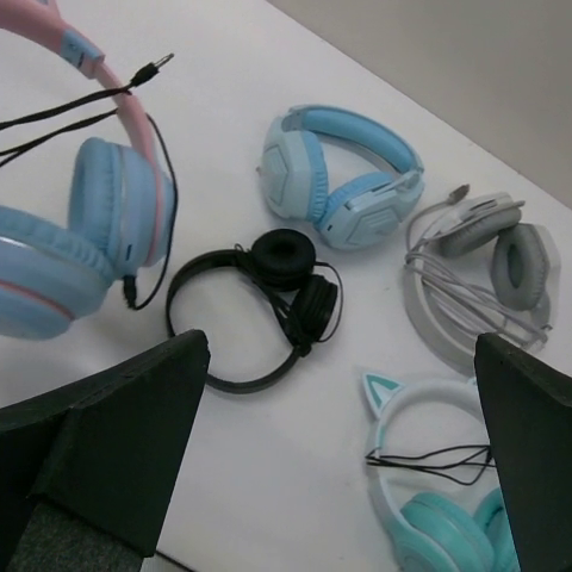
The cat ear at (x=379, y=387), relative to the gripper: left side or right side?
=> Easy: right.
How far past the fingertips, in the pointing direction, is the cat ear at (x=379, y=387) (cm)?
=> 14.6 cm along the approach axis.
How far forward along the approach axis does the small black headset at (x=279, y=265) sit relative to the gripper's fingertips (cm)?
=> 23.4 cm more.
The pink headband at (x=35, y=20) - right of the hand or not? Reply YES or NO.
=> NO
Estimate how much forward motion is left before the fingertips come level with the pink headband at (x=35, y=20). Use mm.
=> 226 mm from the fingertips.
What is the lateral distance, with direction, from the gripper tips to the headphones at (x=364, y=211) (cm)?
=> I'd say 1.1 cm to the right.
